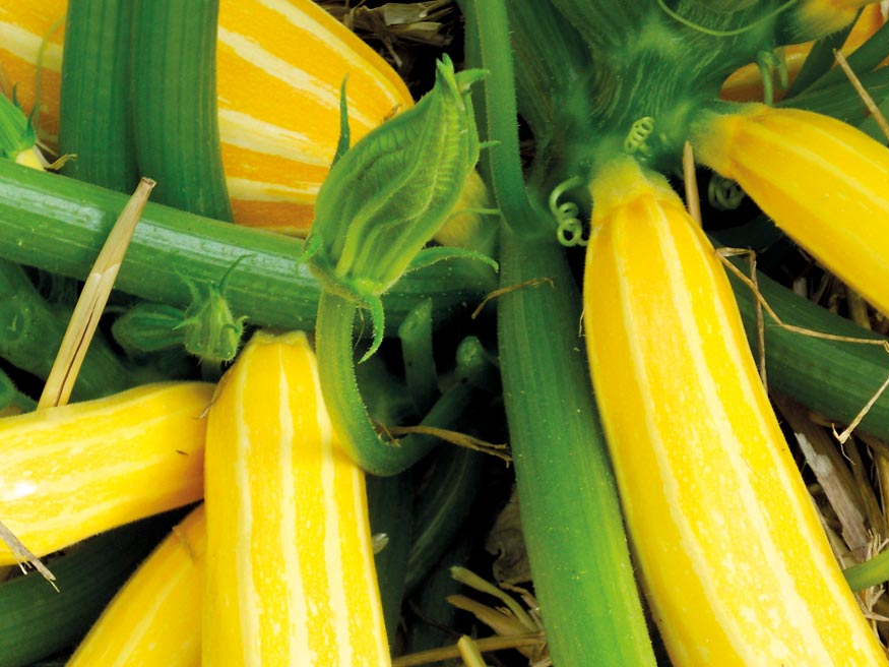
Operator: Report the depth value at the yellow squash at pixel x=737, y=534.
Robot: About 19.6in
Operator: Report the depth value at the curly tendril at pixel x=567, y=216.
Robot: About 22.3in
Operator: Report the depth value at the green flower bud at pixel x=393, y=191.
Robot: About 16.3in
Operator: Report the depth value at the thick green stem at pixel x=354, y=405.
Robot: About 19.8in
